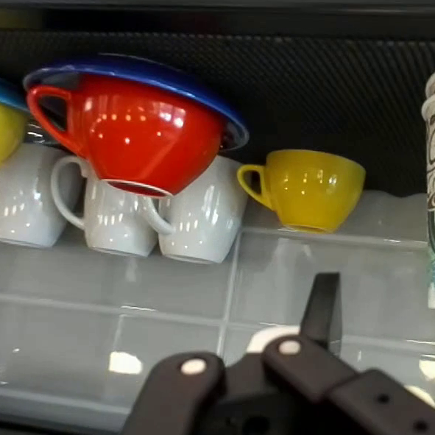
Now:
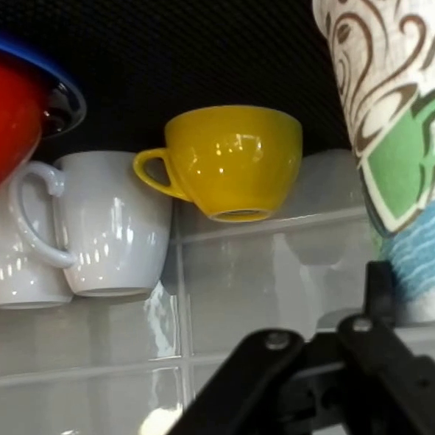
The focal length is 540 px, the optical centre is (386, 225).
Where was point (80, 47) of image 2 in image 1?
[252, 107]
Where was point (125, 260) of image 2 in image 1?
[207, 236]
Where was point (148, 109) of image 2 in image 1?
[266, 141]
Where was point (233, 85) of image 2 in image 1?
[333, 143]
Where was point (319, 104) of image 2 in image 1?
[383, 164]
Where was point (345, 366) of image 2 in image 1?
on the gripper
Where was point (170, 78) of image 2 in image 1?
[295, 131]
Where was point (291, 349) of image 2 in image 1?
on the gripper
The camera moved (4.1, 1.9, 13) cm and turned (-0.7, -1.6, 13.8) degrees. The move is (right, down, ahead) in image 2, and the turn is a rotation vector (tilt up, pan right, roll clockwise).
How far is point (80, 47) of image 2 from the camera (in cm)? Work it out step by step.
Match in image 1: (252, 107)
Lens distortion: small
Without the rotation = (252, 107) rotated by (0.7, 1.6, -13.8) degrees = (243, 134)
Shift in x = 243 - 80 = 163 px
Pixels from centre = 243 - 386 = -143 px
Depth = (focal length * move right - pixels from centre * move ahead) / shift = (540 * 4.1 - (-143) * 13) / 163 = (2214 - (-1859)) / 163 = 4073 / 163 = 25.0 cm
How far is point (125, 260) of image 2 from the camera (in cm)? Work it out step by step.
Match in image 1: (207, 236)
Lens distortion: small
Without the rotation = (207, 236) rotated by (0.7, 1.6, -13.8) degrees = (230, 270)
Shift in x = 230 - 125 = 105 px
Pixels from centre = 230 - 386 = -156 px
Depth = (focal length * move right - pixels from centre * move ahead) / shift = (540 * 4.1 - (-156) * 13) / 105 = (2214 - (-2028)) / 105 = 4242 / 105 = 40.4 cm
